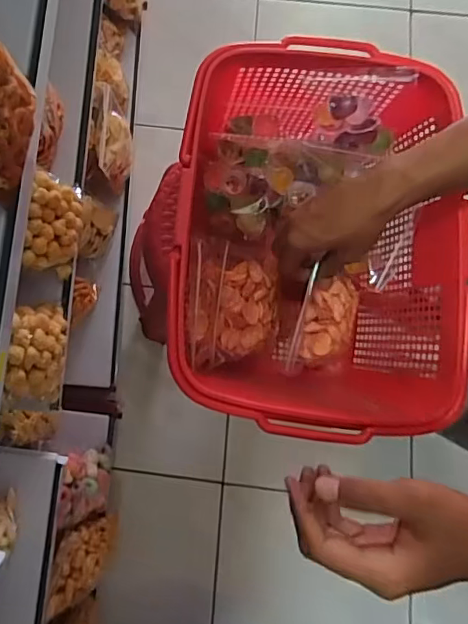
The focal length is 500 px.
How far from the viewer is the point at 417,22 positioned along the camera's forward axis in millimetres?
1404

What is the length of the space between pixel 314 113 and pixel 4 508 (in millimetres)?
617

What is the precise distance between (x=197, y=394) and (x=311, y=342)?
0.197 m

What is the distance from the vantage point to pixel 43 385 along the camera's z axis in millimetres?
586

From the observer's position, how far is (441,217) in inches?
22.65

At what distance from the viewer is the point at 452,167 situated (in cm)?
48.3

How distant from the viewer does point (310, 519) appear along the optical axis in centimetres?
43.1

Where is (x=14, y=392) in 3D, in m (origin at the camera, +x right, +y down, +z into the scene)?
(-0.250, 0.085, 0.552)

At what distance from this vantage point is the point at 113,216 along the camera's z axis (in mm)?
1046

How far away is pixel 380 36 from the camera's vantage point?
1.417m

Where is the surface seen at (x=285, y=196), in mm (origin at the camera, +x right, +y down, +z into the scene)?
(63, -164, 686)

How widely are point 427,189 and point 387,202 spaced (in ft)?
0.116

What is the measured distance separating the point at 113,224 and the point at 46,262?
1.622 feet

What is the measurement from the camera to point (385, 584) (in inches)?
16.53

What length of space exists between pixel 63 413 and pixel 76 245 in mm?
516

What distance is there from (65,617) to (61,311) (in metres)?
0.577

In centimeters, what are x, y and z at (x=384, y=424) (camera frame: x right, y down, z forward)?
(13.3, 9.5, 54.0)

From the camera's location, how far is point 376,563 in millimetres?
416
